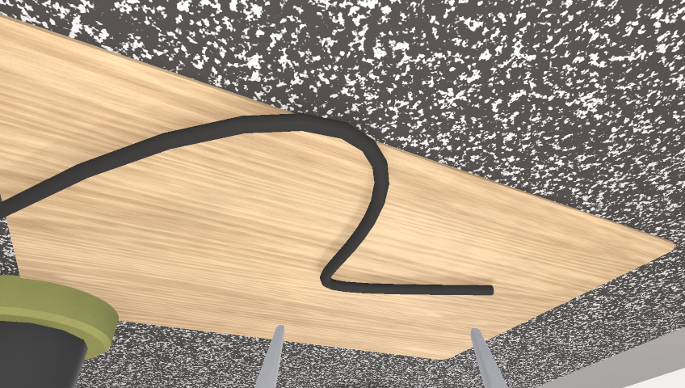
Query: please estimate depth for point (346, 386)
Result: roughly 17.6 in
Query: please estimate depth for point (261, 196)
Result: roughly 7.1 in
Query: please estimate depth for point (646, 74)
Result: roughly 5.5 in
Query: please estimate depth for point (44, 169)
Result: roughly 6.4 in
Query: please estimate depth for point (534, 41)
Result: roughly 5.1 in
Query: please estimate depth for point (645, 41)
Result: roughly 5.1 in
